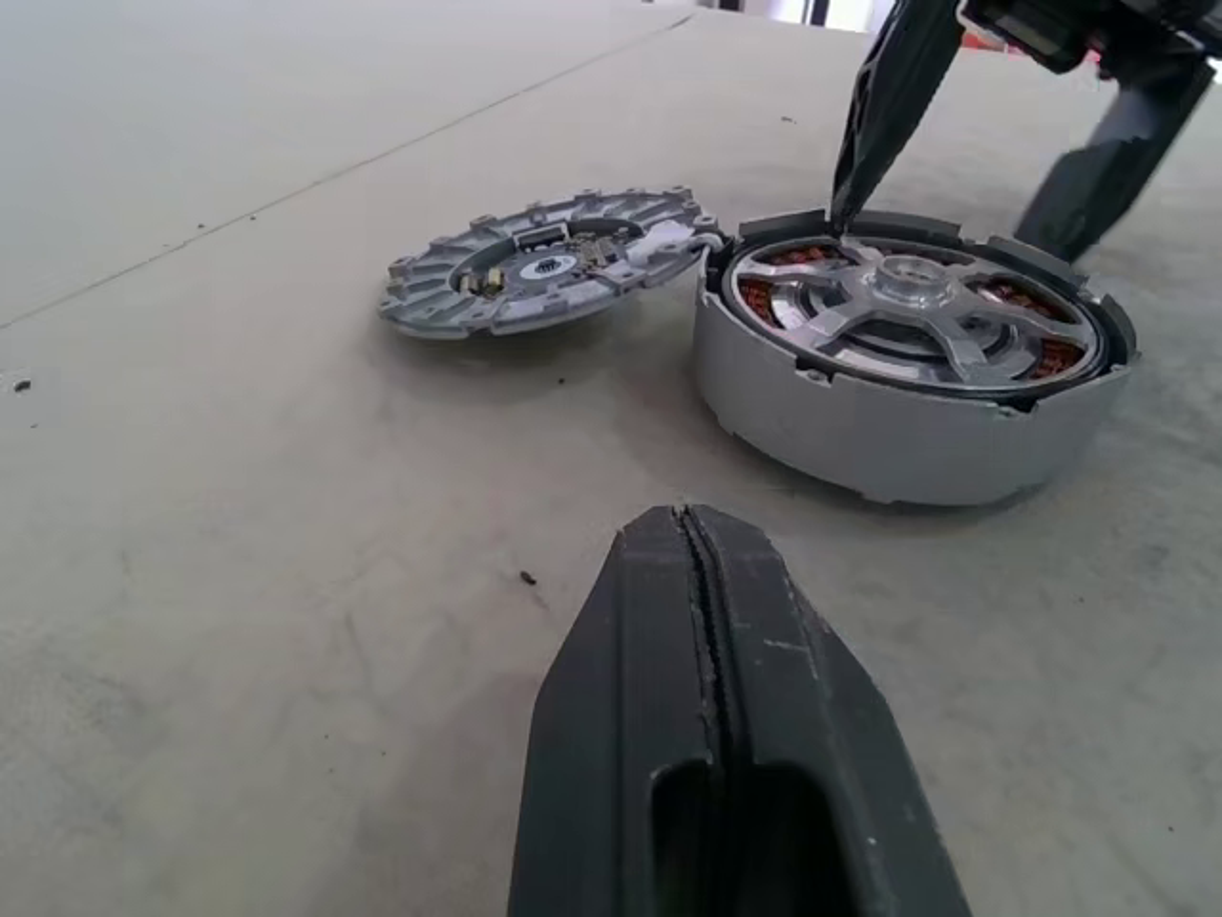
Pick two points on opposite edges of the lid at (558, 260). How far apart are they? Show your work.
Actual size ≈ 9.2 cm
Endpoints: (380, 305), (714, 222)
Size in pixels = √((714 - 380)² + (305 - 222)²) = 344 px
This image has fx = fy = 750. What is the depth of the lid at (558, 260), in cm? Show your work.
Distance = focal length × actual size / size in pixels = 750 × 9.2 / 344 = 20.1 cm
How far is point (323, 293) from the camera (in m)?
0.219
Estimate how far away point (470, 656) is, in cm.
12.8
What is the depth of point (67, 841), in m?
0.103
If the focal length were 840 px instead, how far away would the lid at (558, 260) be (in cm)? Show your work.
Distance = focal length × actual size / size in pixels = 840 × 9.2 / 344 = 22.5 cm
